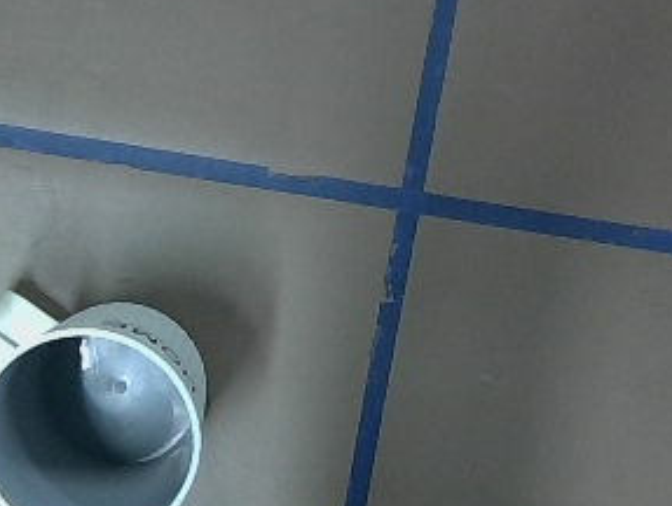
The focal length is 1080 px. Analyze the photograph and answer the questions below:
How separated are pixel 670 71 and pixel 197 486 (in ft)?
0.917

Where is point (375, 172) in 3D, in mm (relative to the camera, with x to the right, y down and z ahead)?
(17, -35, 480)

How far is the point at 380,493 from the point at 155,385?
114 millimetres

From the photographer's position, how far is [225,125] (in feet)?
1.555

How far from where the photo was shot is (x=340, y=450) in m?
0.492

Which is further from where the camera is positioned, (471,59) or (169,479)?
(471,59)

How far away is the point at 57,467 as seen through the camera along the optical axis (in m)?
0.453

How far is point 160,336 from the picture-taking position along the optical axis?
0.440 meters

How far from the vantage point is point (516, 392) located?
49.4cm

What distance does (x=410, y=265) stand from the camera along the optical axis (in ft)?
1.593

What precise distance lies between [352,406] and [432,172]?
0.364 feet

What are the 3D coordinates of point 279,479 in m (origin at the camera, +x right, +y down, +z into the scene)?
(-0.026, 0.104, 0.492)

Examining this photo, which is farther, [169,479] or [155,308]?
[155,308]

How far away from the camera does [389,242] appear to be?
484 millimetres

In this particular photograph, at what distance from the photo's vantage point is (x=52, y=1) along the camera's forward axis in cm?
46.4

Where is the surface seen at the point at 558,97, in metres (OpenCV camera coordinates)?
(0.097, -0.068, 0.482)

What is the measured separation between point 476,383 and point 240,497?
120 mm

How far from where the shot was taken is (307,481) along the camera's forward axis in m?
0.493

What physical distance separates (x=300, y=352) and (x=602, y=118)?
0.168m

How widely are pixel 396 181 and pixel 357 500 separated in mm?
147
